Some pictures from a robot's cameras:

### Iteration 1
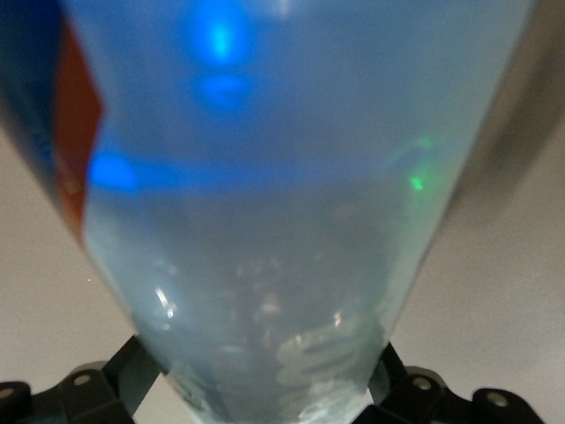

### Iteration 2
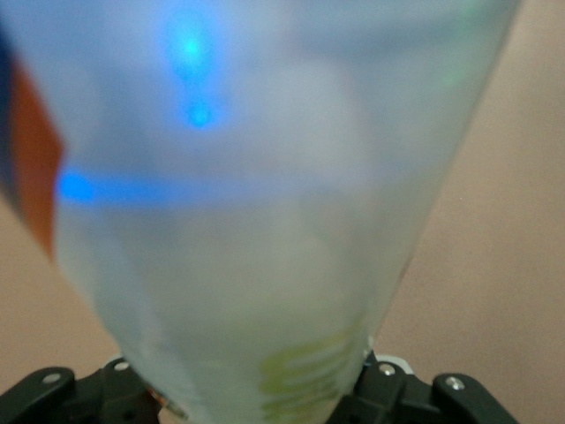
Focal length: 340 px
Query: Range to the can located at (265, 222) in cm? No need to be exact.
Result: 18 cm.
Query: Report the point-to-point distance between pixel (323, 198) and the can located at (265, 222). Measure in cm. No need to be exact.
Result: 4 cm.
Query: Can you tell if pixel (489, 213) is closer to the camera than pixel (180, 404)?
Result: No.
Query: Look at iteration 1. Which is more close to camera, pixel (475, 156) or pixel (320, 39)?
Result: Pixel (320, 39).
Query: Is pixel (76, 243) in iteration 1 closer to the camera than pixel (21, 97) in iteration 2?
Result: Yes.
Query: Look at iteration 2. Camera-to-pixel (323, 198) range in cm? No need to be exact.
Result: 20 cm.
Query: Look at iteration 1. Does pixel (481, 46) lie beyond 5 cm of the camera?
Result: Yes.
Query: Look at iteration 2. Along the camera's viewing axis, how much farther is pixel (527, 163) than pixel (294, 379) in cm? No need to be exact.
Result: 21 cm.
